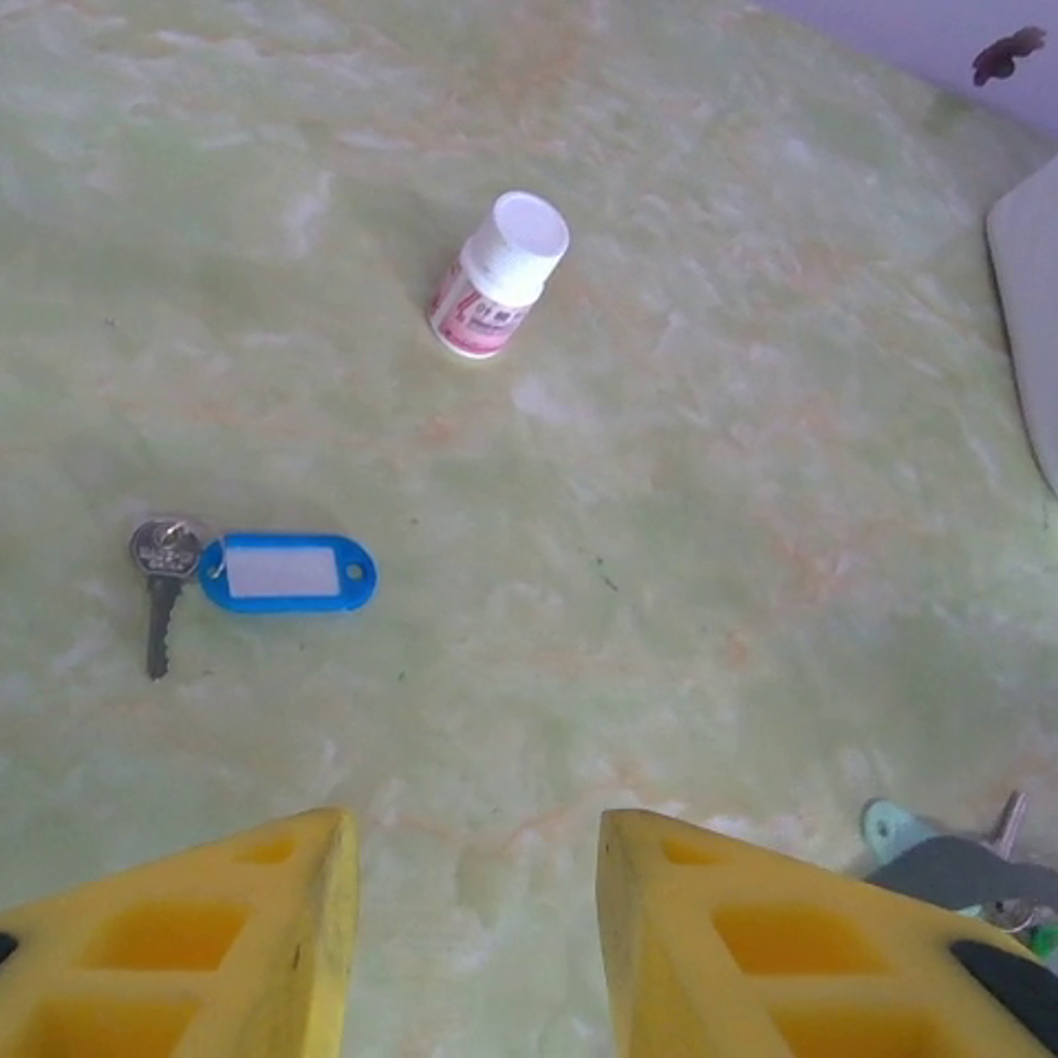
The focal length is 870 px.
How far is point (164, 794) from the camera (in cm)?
20.2
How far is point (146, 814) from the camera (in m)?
0.20
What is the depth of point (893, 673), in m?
0.31
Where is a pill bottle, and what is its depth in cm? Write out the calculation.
Position in the image: (494, 281)
Edges: (449, 348), (546, 203)
Size in pixels = √((546 − 449)² + (348 − 203)²) = 174 px
Real size ≈ 5.6 cm
Depth = focal length × real size / size in pixels = 870 × 5.6 / 174 = 28.0 cm
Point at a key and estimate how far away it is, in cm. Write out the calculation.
Position in the image: (166, 549)
Edges: (166, 519), (166, 673)
Size in pixels = 673 − 519 = 154 px
Real size ≈ 4.0 cm
Depth = focal length × real size / size in pixels = 870 × 4.0 / 154 = 22.6 cm
